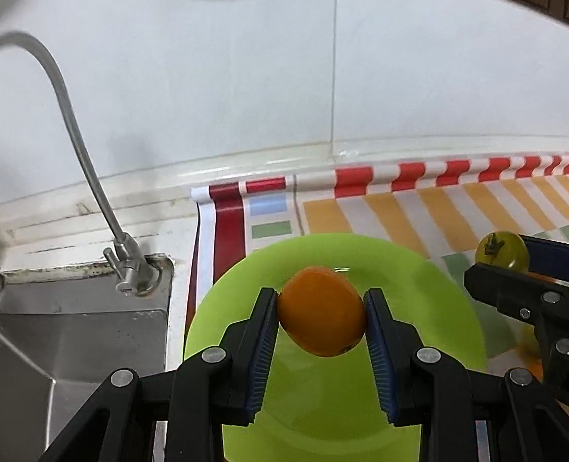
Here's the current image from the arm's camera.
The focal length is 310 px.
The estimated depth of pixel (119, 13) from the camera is 20.4 cm.
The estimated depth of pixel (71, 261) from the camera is 31.5 cm.
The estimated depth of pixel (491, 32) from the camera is 24.3 cm.
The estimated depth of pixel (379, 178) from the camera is 33.7 cm.
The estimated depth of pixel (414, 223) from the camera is 31.7 cm.
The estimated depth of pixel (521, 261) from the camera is 11.4 cm.
